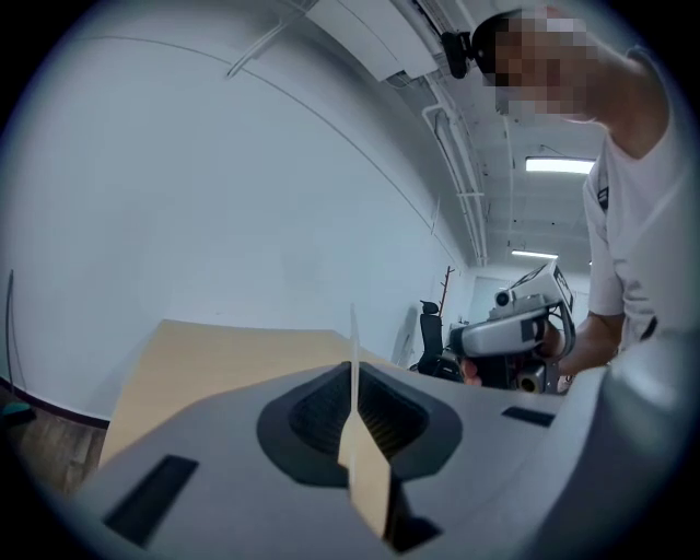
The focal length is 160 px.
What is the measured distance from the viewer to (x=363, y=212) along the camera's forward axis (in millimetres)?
1180

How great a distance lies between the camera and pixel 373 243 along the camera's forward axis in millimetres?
1303

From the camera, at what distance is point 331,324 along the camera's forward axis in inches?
44.69

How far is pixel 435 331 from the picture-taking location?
1750mm

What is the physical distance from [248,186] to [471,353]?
95.2 centimetres

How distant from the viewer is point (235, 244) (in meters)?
0.669

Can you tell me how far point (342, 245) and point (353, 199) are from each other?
34.6cm

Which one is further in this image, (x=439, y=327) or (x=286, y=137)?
(x=439, y=327)

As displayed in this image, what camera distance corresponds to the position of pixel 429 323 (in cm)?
171.8

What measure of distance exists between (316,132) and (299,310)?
110.8 centimetres

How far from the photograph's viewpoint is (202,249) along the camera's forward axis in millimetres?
575

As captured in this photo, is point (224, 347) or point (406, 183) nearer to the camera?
point (224, 347)

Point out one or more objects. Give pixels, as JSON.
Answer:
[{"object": "holder", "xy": [353, 360]}]

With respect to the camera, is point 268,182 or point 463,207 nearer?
point 268,182

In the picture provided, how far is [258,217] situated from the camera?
71.9cm

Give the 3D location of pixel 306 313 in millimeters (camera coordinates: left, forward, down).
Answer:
(272, 987, 198)

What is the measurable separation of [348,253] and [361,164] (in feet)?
2.274

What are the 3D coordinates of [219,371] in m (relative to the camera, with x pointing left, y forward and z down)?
(0.389, 0.376, 0.267)
